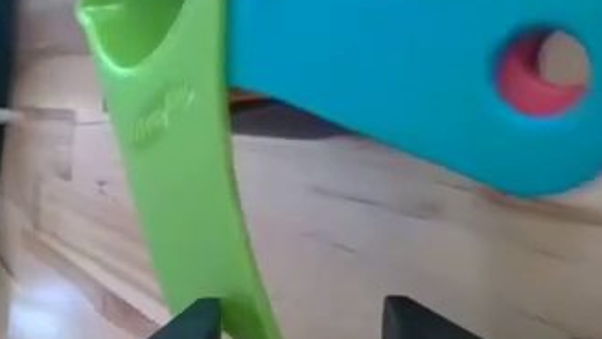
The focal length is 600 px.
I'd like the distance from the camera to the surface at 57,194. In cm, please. 36.9 centimetres
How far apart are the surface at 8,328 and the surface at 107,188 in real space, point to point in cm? 22.1 centimetres
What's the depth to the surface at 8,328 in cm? 44.5 centimetres
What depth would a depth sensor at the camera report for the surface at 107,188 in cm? 30.8 centimetres
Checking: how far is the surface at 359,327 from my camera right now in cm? 16.4 centimetres
